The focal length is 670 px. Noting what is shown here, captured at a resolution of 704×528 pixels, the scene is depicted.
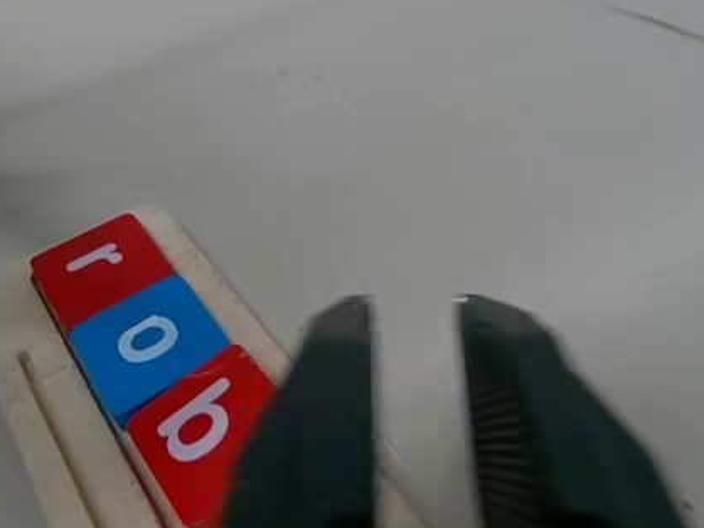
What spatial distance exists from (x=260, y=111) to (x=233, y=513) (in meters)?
0.193

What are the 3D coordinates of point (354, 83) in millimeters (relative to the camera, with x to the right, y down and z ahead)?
(1, -68, 247)

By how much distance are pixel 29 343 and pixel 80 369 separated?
17 millimetres

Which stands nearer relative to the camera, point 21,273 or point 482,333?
point 482,333

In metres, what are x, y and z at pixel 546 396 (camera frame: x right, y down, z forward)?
(0.021, 0.015, 0.073)

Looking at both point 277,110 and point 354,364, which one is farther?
point 277,110

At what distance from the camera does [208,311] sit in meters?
0.167

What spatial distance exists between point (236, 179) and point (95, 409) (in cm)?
8.8

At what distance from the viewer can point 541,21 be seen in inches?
10.72

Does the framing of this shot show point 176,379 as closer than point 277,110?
Yes

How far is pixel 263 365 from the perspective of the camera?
0.160 m

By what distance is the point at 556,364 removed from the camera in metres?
0.079

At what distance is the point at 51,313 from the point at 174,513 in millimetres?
66

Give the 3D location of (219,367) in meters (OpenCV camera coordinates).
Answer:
(-0.031, 0.024, 0.156)

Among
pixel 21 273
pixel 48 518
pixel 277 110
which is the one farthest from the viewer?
pixel 277 110

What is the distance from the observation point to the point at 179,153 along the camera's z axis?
224mm

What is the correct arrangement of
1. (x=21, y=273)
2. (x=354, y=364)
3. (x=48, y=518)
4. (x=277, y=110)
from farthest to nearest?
(x=277, y=110) > (x=21, y=273) > (x=48, y=518) > (x=354, y=364)

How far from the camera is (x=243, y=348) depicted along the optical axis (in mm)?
160

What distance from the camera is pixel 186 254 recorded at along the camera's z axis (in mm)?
188

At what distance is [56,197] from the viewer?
0.695ft

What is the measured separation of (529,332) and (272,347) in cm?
9.2

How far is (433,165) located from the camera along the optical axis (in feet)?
0.697

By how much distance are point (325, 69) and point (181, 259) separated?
0.352 feet
